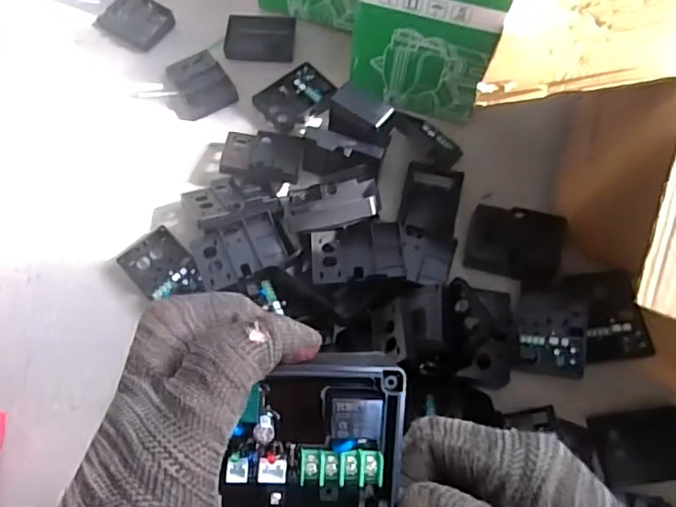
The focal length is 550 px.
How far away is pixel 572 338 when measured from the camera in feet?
2.43

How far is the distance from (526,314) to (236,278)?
0.40 meters

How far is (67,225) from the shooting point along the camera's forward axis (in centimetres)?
82.3

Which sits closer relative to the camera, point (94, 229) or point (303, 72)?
point (94, 229)

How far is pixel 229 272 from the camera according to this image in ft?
2.46

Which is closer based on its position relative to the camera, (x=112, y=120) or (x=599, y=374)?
(x=599, y=374)

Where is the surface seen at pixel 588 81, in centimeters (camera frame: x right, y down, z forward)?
(26.4, -18.3, 60.4)

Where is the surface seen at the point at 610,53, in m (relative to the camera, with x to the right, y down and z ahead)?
(0.289, -0.213, 0.609)

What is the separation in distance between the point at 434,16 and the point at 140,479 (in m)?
0.73

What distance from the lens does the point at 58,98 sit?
889mm

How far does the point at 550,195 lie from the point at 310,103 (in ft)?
1.32

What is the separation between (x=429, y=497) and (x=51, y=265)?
0.72 m

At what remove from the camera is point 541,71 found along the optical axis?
64.8cm

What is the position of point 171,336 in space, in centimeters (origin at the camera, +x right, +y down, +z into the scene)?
(-6.3, 3.1, 20.2)

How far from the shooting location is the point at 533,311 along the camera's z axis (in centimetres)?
77.9

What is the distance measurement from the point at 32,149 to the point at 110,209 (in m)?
0.17

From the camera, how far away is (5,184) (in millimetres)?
830

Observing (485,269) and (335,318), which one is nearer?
(335,318)

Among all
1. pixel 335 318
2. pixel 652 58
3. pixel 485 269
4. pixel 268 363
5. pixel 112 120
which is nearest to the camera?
pixel 268 363

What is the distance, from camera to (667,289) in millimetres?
468

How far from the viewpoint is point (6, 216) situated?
815mm

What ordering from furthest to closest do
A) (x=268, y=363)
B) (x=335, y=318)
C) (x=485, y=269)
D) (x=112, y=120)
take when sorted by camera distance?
(x=112, y=120) → (x=485, y=269) → (x=335, y=318) → (x=268, y=363)

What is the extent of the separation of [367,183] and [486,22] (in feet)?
0.86
